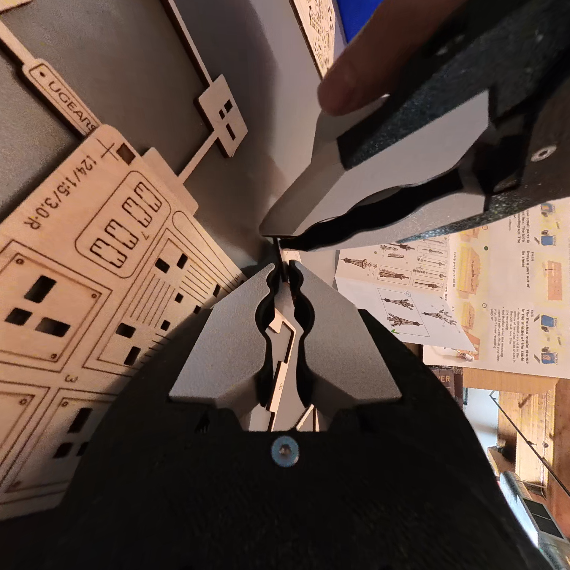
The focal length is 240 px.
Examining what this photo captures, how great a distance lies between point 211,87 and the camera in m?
0.10

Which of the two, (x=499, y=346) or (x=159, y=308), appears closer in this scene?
(x=159, y=308)

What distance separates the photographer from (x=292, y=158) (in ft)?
0.60

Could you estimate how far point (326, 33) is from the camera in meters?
0.23

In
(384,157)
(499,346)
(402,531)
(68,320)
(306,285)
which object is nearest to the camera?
(402,531)

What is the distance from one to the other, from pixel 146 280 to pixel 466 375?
426 mm

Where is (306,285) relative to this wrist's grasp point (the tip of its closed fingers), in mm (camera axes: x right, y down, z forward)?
(10, 15, -44)

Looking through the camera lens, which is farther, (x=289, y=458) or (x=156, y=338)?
(x=156, y=338)

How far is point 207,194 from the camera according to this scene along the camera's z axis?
0.349 ft

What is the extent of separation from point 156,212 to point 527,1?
104mm

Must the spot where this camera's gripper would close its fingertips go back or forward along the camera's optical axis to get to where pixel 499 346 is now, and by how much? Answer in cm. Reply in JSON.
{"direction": "forward", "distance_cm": 19.5}

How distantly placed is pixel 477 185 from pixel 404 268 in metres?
0.24

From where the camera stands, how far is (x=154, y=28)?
0.08 m

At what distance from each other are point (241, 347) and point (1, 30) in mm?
91

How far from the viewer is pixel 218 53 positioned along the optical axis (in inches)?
4.32

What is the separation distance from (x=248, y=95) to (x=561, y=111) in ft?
0.42

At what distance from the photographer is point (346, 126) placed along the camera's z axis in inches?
4.02

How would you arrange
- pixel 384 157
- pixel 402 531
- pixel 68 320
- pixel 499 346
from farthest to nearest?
pixel 499 346
pixel 384 157
pixel 68 320
pixel 402 531

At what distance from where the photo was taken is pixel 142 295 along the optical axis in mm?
78

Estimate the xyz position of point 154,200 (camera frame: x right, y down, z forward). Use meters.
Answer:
(-0.044, -0.028, 0.080)

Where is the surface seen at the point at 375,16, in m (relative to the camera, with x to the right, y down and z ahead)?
(0.029, -0.087, 0.078)

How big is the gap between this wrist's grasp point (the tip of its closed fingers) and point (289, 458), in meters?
0.11

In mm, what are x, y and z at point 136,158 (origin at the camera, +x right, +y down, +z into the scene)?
(-46, -39, 73)

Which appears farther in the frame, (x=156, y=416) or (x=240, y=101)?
(x=240, y=101)

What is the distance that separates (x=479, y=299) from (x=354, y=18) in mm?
402

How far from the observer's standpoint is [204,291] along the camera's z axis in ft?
0.34

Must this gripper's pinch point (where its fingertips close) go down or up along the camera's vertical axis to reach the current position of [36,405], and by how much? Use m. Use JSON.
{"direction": "down", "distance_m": 0.043}
